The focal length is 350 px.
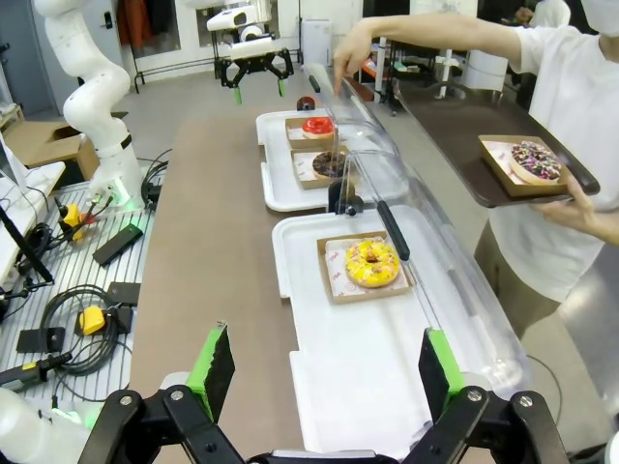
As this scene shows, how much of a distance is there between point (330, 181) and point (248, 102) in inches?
106.61

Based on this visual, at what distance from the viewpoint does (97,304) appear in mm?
722

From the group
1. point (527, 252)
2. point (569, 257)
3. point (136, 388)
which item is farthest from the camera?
point (527, 252)

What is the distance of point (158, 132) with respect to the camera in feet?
9.19

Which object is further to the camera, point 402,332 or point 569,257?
point 569,257

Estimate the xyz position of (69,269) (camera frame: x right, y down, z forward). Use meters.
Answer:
(-0.661, 0.078, 0.807)

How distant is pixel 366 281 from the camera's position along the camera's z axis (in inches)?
22.36

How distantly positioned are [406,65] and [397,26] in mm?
2700

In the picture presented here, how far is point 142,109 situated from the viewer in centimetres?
319.8

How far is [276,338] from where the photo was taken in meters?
0.53

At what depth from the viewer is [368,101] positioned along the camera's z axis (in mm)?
3199

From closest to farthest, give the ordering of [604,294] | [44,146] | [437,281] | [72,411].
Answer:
1. [437,281]
2. [72,411]
3. [604,294]
4. [44,146]

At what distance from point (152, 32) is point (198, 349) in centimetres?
429.5

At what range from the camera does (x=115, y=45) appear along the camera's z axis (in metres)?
3.10

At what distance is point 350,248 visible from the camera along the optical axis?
2.025 ft

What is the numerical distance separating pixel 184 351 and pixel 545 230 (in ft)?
2.37

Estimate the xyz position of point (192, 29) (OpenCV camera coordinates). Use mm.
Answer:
(-1401, -2522, 3515)

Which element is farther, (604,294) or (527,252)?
(604,294)

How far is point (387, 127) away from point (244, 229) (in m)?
2.43

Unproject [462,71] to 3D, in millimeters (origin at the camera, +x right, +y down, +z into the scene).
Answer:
(1474, -1645, 2920)

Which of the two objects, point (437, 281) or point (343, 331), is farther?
point (343, 331)

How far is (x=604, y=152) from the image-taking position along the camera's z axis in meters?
0.43

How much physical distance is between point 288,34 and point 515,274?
4020 mm
